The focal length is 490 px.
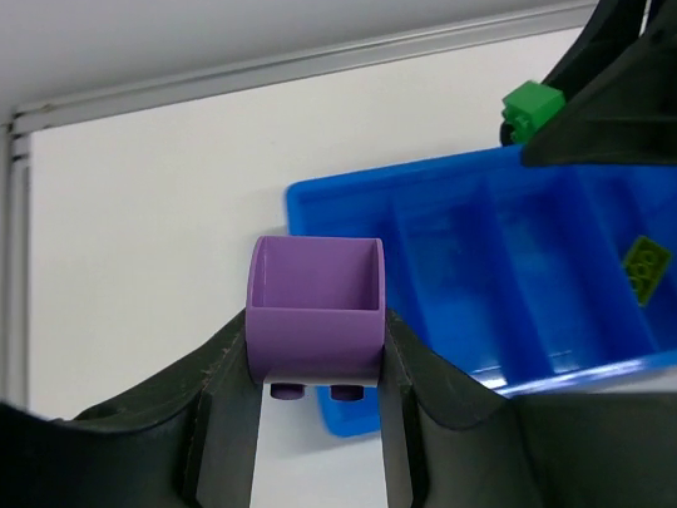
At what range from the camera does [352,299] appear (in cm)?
12.5

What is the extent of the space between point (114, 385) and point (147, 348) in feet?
0.132

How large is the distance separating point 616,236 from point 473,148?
161mm

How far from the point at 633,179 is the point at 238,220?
0.383 metres

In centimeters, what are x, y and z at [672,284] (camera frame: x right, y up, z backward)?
(30.2, -2.7, -43.8)

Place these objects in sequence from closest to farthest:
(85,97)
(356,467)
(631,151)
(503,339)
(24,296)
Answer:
(631,151), (356,467), (503,339), (24,296), (85,97)

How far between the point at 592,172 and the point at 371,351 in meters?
0.445

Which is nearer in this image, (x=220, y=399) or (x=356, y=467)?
(x=220, y=399)

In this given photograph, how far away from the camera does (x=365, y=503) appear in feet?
1.254

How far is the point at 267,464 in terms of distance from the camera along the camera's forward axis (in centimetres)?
39.5

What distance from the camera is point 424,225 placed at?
46.5 cm

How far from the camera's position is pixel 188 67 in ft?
1.862

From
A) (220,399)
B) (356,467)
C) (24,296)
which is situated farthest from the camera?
(24,296)

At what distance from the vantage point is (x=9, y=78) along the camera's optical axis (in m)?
0.525

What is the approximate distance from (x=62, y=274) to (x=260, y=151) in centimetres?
22.4

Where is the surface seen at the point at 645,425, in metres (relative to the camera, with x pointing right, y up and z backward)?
(0.020, -0.011, -0.032)

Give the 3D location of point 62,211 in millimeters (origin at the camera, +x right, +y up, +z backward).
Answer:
(-275, 42, -487)

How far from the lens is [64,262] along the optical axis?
1.527 feet

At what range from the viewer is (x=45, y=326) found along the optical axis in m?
0.442

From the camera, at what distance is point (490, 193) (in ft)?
1.437

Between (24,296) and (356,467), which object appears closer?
(356,467)

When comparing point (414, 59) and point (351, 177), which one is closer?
point (351, 177)

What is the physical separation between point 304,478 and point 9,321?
0.999 feet
